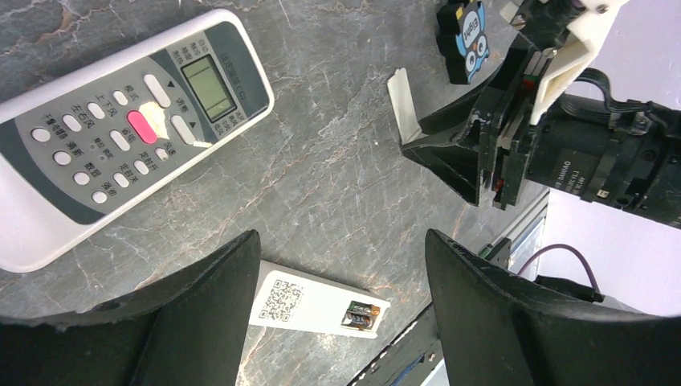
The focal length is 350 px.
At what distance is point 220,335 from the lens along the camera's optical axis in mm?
99

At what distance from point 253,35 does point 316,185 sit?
0.333ft

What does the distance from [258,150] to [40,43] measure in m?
0.103

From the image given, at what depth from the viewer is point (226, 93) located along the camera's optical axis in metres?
0.164

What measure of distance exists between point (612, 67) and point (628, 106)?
467 millimetres

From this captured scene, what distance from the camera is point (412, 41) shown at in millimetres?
277

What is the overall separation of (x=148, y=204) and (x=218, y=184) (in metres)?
0.036

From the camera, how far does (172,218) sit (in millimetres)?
177

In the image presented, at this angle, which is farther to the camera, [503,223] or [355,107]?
[503,223]

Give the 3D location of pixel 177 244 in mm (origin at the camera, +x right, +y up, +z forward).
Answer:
(-89, -26, 182)

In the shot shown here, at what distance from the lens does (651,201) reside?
18.1 centimetres

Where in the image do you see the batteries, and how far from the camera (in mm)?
[356, 319], 283 mm

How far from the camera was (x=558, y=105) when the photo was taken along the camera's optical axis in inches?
7.68

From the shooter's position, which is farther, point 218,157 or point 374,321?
point 374,321

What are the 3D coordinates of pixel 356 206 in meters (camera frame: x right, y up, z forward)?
(0.008, -0.010, 0.278)

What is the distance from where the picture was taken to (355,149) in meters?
0.261

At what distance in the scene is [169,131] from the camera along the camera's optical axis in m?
0.151

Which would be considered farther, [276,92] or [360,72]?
[360,72]
